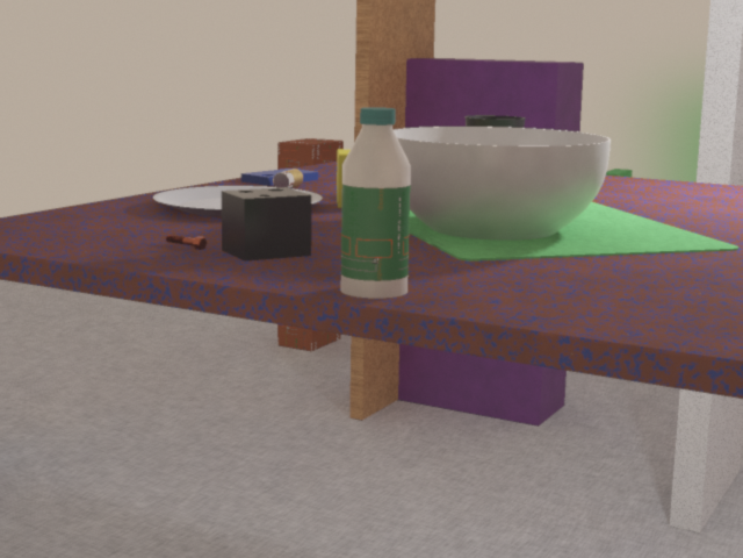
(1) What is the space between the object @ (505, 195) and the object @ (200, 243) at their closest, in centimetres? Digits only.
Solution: 22.8
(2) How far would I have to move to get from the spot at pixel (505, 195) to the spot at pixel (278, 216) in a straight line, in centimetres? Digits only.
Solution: 24.4
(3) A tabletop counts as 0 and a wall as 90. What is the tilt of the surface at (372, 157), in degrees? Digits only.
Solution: 62
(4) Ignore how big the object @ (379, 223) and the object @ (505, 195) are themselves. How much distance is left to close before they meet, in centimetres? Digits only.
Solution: 20.0
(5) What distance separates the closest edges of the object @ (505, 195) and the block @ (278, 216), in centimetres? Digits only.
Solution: 13.5
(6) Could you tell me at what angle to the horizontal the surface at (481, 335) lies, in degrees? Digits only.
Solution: 90
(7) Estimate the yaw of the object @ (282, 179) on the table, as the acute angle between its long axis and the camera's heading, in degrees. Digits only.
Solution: 20
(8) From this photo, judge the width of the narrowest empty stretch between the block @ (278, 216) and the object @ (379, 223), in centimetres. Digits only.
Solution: 13.9
